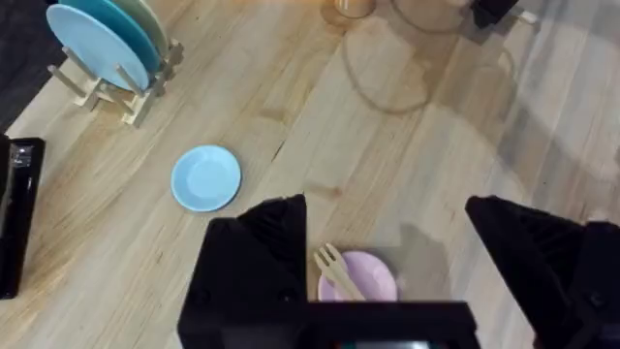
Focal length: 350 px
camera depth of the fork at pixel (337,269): 0.36 m.
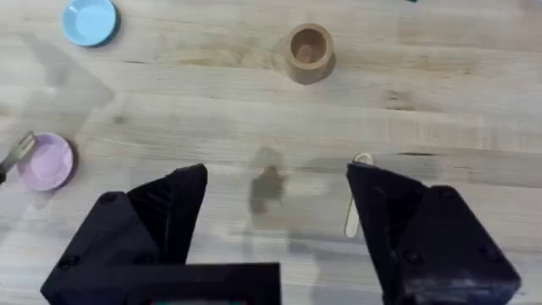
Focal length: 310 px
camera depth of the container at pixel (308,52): 0.42 m.
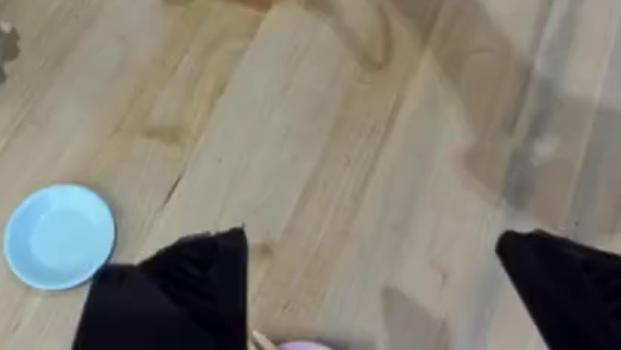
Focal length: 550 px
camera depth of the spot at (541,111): 0.48 m.
